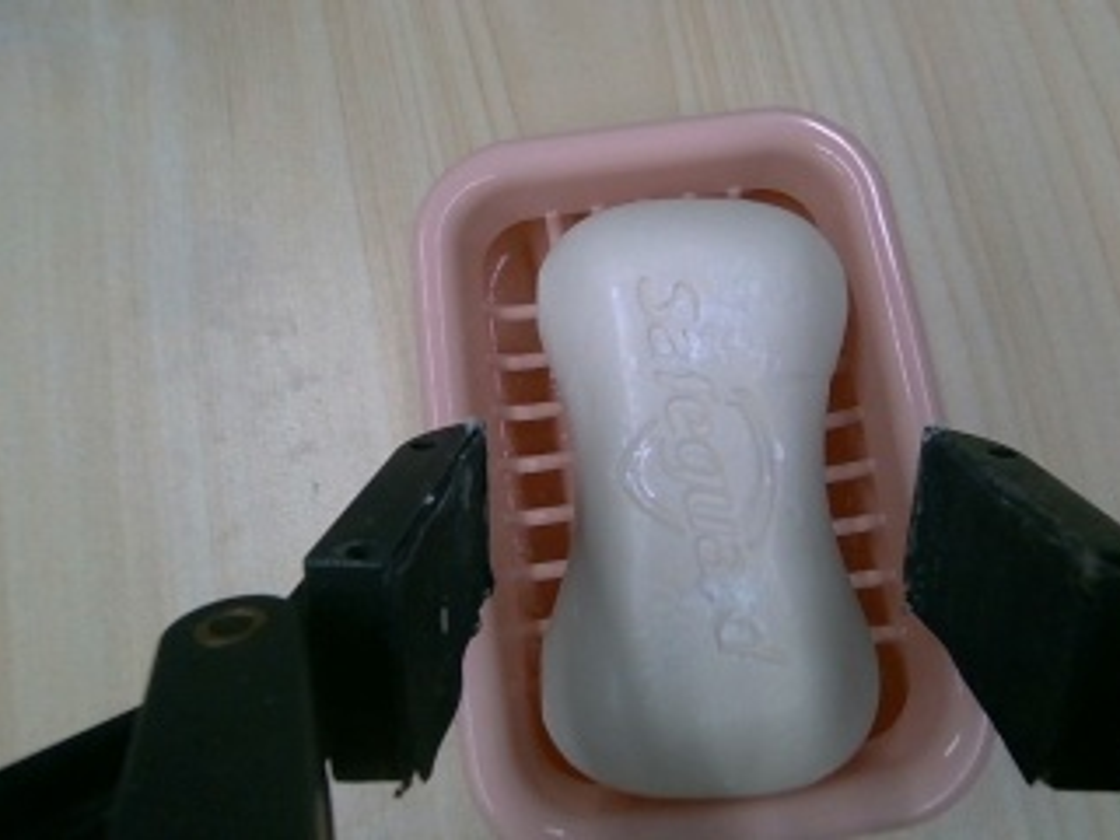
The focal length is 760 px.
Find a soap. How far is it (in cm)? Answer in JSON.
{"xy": [705, 666], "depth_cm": 10.5}
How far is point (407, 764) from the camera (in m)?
0.071
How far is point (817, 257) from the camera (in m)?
0.121
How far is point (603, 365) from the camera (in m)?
0.115
